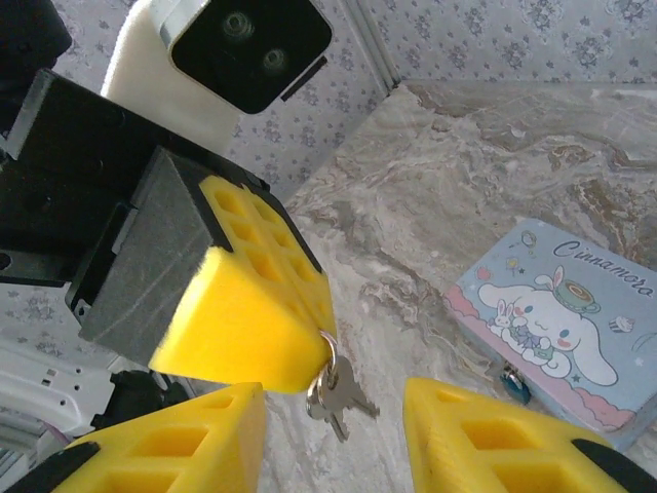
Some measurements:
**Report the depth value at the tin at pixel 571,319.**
13 inches

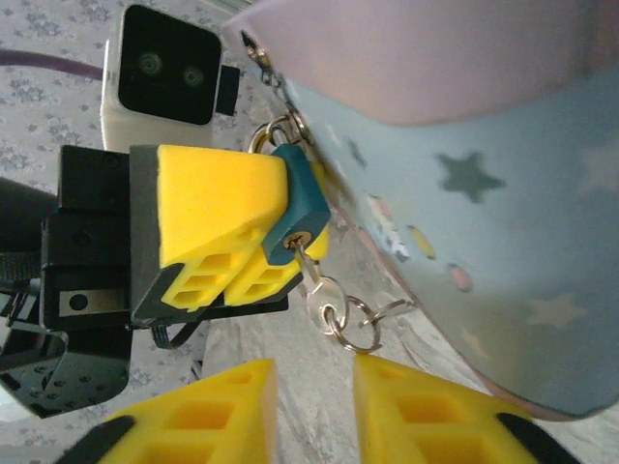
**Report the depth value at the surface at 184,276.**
4 inches

